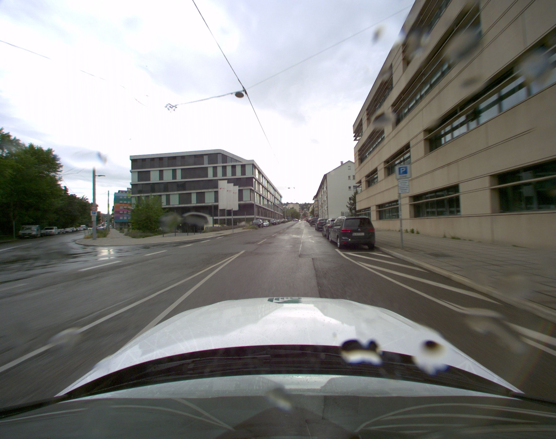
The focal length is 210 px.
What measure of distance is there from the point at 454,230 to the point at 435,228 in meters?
1.75

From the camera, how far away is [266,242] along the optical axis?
14.0 metres

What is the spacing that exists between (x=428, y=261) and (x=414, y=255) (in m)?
0.98

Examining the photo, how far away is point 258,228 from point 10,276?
29771 mm

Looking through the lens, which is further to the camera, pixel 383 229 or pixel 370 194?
pixel 370 194

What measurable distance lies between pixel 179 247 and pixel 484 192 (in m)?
16.7

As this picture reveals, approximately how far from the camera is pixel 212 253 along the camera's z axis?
10.1 metres

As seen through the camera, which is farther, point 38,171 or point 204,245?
point 38,171

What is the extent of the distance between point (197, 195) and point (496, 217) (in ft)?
188

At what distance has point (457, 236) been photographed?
11.5 m

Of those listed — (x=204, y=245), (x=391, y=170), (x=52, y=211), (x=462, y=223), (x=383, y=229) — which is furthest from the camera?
(x=52, y=211)

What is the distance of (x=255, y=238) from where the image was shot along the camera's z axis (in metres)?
17.6

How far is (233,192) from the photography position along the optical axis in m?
35.8

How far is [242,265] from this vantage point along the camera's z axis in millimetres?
7132

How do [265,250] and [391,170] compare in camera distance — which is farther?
[391,170]

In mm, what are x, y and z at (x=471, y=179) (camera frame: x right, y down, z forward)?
(9548, -1926, 10455)

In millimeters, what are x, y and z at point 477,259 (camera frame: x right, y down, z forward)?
(6073, 1250, 6446)

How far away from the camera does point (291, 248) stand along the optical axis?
10.8 meters

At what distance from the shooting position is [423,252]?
25.9 ft

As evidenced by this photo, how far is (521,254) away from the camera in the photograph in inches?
266

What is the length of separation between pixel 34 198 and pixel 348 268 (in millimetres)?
59995

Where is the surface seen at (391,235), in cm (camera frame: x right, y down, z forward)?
(794, 123, 1503)

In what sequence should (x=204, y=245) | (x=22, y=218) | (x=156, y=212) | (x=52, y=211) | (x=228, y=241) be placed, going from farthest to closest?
(x=52, y=211) > (x=22, y=218) > (x=156, y=212) > (x=228, y=241) > (x=204, y=245)
